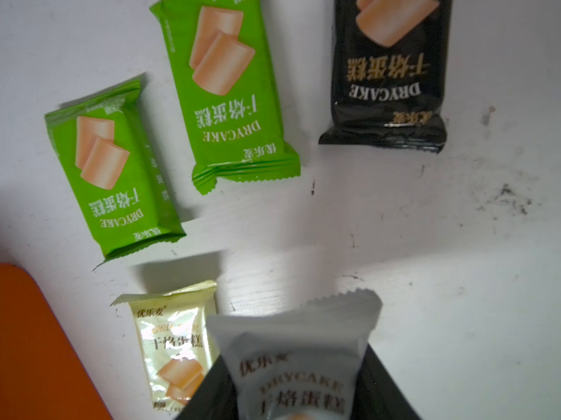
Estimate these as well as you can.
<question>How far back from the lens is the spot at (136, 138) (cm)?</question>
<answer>11.6 cm</answer>
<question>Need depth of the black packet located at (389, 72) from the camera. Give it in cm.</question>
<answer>8.9 cm</answer>
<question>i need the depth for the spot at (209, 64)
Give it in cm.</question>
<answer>10.1 cm</answer>
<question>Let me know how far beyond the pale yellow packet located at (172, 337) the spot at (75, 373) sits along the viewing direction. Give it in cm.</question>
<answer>3.1 cm</answer>
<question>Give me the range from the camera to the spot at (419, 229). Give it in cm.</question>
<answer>11.3 cm</answer>
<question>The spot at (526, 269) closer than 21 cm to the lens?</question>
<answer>yep</answer>
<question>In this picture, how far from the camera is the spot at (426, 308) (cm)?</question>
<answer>11.9 cm</answer>
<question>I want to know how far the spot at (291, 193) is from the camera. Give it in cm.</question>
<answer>12.0 cm</answer>
